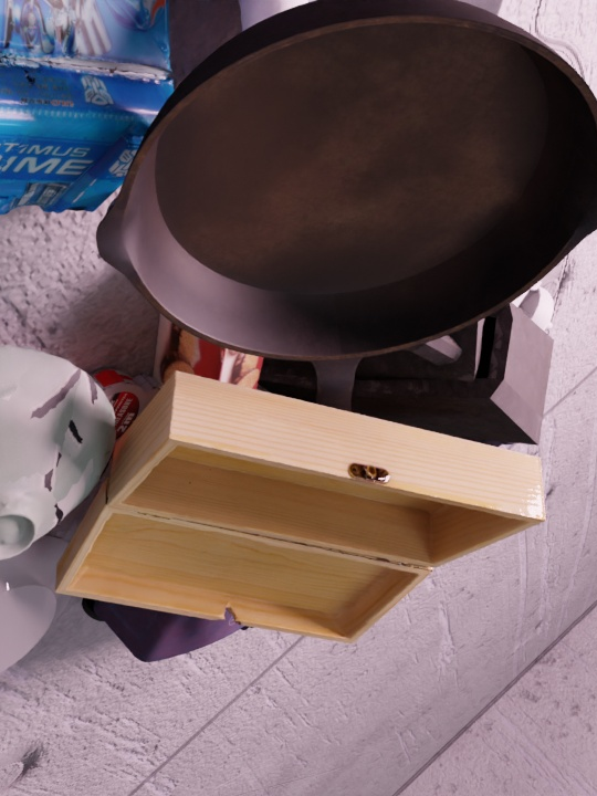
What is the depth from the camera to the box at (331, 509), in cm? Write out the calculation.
Edges: (127, 432), (541, 521)
Physical size parallel to the image plane ≈ 28.8 cm
Apparent size = √((541 − 127)² + (521 − 432)²) = 423 px
Focal length ≈ 1010 px
Depth = focal length × physical size ÷ apparent size = 1010 × 28.8 ÷ 423 = 68.8 cm
